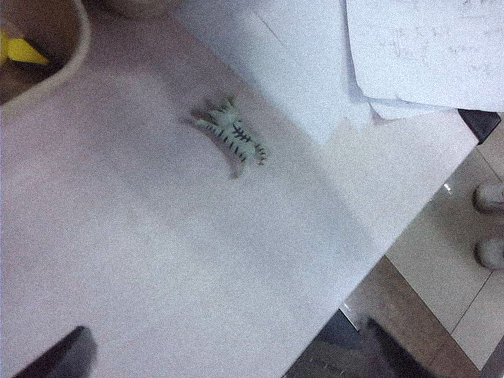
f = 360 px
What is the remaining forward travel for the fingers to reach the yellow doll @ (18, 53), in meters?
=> 0.165 m
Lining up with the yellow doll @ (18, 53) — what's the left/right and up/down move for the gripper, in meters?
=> 0.139 m left, then 0.047 m up
